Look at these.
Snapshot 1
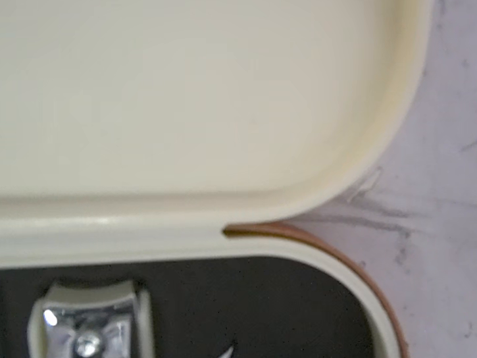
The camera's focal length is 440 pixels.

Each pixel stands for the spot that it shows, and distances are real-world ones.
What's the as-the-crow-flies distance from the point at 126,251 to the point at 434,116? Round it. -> ~3 inches
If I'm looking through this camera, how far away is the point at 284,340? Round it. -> ~3 inches
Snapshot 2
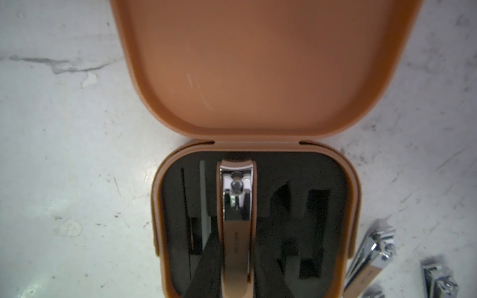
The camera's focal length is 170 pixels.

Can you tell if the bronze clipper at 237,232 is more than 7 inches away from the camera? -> nope
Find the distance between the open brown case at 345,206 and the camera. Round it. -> ~4 inches
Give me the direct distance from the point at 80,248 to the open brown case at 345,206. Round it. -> ~7 inches
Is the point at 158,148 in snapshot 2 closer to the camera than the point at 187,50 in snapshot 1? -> nope
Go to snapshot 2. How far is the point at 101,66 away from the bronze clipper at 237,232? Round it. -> ~4 inches
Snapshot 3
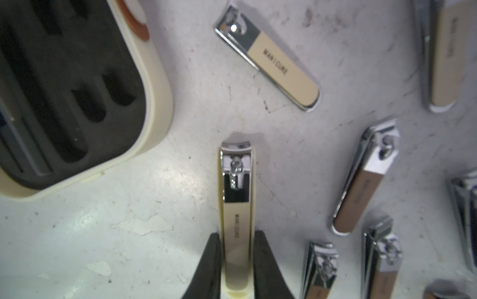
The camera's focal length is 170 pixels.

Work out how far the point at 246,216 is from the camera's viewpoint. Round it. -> ~3 inches
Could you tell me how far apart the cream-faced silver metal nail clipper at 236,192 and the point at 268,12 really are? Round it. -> ~3 inches
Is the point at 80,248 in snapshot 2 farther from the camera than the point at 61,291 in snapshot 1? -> yep
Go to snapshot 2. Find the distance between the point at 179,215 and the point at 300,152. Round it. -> ~3 inches
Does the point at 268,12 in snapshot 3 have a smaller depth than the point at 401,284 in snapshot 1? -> yep
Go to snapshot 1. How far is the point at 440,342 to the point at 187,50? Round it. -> ~3 inches
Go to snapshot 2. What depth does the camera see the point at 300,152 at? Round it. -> ~3 inches
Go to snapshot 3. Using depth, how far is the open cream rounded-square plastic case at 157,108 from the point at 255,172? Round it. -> ~2 inches
